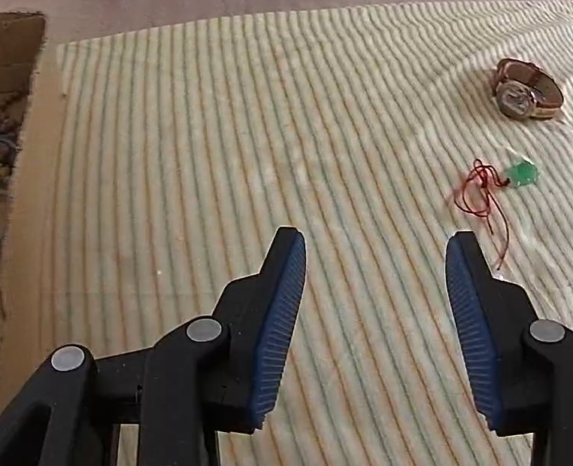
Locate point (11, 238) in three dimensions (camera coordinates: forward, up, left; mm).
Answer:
(166, -9, 113)

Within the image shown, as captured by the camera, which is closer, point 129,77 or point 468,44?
point 129,77

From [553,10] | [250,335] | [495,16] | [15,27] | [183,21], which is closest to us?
[250,335]

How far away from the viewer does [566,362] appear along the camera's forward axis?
0.065m

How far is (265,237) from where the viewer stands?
24.6 centimetres

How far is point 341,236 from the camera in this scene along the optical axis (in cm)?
25.0

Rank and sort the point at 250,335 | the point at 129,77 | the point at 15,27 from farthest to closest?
the point at 129,77 > the point at 15,27 > the point at 250,335

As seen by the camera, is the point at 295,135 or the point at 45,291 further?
the point at 295,135

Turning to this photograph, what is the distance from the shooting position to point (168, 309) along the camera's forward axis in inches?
8.66

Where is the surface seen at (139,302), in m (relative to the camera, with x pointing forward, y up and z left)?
(0.220, -0.036, 0.072)

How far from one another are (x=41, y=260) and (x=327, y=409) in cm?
15.7

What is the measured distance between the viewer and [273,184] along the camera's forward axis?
26.4cm

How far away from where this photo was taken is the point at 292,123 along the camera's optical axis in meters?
0.289

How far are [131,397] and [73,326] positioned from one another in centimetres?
15.4

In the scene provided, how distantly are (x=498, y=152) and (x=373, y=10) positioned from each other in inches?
6.96

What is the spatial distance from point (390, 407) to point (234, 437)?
0.072 meters

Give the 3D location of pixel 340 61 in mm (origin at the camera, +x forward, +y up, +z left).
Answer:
(325, 127, -38)

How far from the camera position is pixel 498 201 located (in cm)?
27.2

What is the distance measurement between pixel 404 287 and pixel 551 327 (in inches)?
6.46

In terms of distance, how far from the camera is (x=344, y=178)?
0.889ft

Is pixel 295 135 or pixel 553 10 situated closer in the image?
pixel 295 135

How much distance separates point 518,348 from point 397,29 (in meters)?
0.344

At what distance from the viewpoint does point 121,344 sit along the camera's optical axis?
20.8 cm
